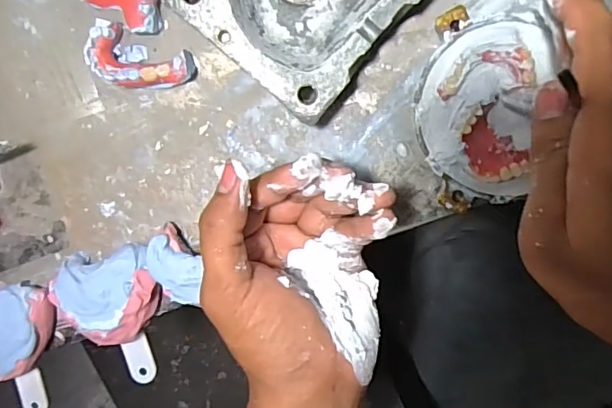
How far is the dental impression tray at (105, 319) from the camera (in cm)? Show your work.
Edge pixels: (136, 244), (137, 382)
Physical span ≈ 9.6 cm
Span in the image = √((137 − 136)² + (382 − 244)²) = 138 px
Focal length ≈ 500 px
Depth = focal length × physical span / span in the image = 500 × 9.6 / 138 = 34.8 cm
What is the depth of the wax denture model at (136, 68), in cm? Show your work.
Edge pixels: (89, 33), (195, 77)
Physical span ≈ 7.5 cm
Span in the image = √((195 − 89)² + (77 − 33)²) = 115 px
Depth = focal length × physical span / span in the image = 500 × 7.5 / 115 = 32.6 cm
